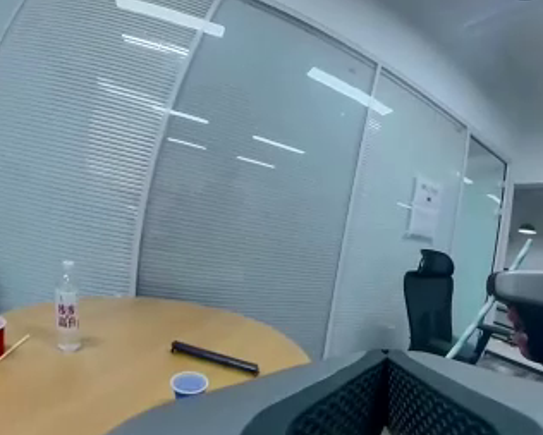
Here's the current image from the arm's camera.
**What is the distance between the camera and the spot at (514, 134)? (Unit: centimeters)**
206.7 cm

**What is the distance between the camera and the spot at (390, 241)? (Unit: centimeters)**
166.8 cm

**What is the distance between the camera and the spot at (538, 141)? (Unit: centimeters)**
179.2 cm

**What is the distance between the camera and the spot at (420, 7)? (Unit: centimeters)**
164.5 cm

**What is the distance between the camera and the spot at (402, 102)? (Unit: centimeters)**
165.1 cm

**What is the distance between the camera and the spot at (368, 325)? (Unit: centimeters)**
164.8 cm

